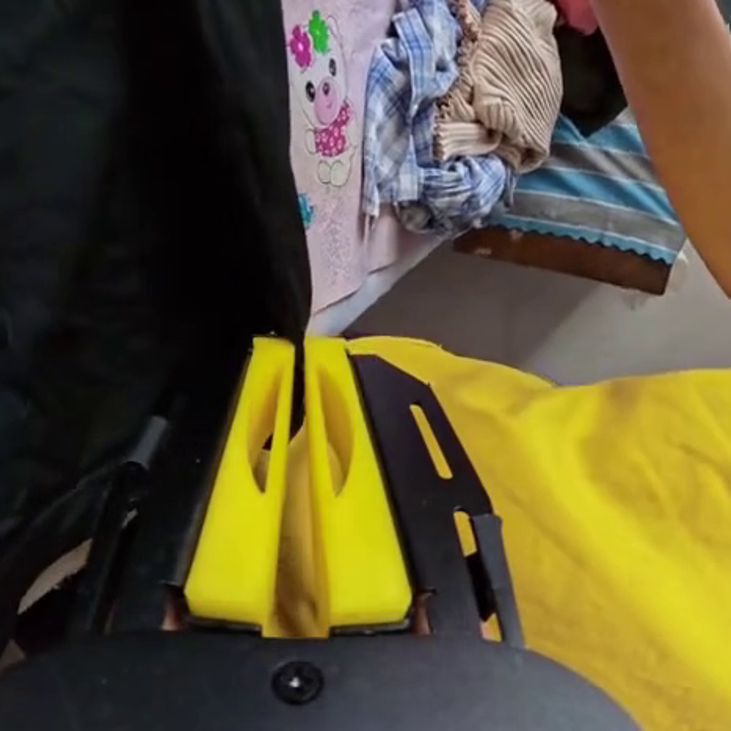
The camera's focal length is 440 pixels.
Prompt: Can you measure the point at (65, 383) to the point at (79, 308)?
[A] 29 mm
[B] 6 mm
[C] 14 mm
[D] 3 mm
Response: [A]

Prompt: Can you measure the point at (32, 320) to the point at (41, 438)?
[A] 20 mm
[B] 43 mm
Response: [B]

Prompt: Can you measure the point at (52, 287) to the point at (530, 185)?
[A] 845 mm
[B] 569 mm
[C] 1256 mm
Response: [C]

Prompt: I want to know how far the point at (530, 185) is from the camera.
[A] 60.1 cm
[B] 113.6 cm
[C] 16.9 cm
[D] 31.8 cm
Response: [B]

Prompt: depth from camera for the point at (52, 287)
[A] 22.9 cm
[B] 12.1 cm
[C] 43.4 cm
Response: [B]

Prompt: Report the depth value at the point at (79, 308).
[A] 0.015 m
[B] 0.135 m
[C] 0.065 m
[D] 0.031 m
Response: [B]

